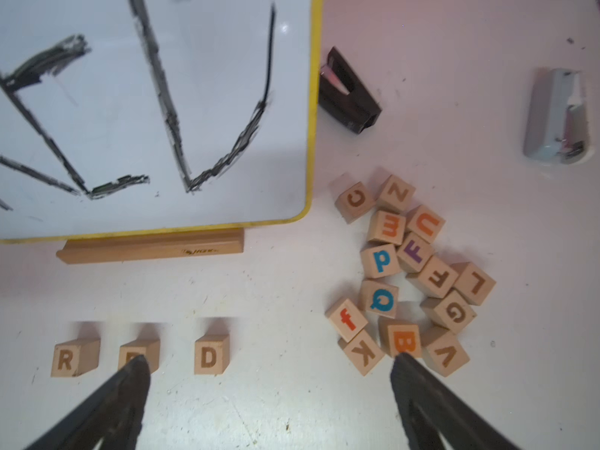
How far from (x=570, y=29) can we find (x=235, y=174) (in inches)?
19.31

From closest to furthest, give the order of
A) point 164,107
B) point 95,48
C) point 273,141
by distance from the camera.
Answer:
point 95,48 → point 164,107 → point 273,141

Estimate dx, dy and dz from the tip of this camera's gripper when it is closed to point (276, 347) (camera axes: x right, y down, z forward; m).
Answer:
(-0.019, 0.079, 0.189)

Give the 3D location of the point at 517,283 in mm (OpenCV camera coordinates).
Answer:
(240, 61, 307)

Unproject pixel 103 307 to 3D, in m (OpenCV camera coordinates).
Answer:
(-0.239, 0.093, 0.283)

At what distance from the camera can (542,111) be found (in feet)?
1.091

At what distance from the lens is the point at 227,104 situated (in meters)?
0.169

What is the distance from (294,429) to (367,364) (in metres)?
0.104

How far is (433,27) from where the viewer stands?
0.374m

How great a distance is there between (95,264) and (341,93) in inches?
14.47

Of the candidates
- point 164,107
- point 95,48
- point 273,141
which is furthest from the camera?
point 273,141

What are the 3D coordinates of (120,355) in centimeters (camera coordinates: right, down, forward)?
(-19.2, 13.0, 25.1)

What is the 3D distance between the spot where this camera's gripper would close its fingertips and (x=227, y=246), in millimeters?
168

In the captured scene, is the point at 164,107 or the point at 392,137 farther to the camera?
the point at 392,137

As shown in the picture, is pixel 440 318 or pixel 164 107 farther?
pixel 440 318

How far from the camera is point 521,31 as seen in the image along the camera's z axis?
37.5cm

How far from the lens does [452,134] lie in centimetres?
34.1

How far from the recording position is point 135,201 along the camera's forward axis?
0.743 feet

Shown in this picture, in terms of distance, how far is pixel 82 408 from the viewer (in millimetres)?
63

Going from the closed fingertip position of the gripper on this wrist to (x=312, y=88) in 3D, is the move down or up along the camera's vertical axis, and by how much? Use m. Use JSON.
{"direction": "up", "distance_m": 0.135}

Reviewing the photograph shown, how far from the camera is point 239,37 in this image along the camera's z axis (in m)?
0.141

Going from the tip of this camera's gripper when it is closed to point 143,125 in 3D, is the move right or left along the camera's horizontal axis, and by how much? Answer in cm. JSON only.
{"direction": "left", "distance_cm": 10.5}

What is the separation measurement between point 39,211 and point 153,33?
214 millimetres

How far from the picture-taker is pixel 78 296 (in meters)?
0.283

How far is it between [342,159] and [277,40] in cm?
19.8

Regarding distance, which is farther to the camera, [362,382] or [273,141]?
[362,382]

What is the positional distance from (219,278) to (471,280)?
0.890 feet
